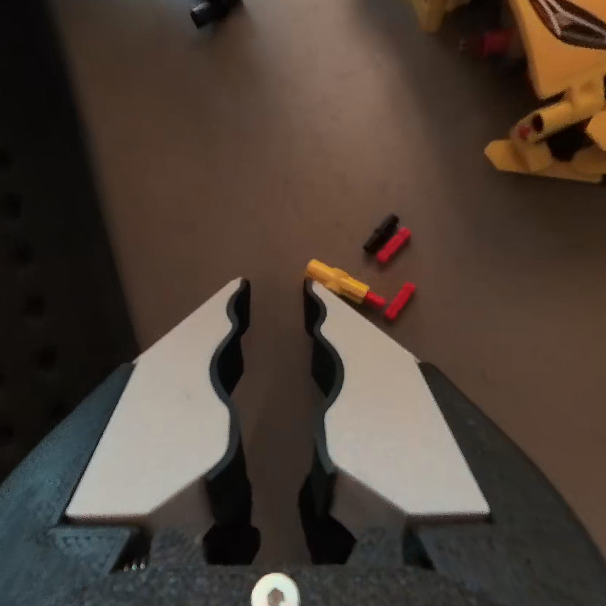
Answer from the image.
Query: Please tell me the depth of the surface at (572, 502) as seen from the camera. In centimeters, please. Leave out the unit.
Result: 13.3
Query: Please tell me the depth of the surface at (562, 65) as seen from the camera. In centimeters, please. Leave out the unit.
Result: 11.5
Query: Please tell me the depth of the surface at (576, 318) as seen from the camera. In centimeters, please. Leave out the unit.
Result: 14.3
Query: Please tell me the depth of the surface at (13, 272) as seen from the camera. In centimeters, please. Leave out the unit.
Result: 15.1
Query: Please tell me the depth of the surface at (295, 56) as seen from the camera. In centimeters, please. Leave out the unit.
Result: 17.6
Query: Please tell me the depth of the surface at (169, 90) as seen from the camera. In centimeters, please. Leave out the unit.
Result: 18.1
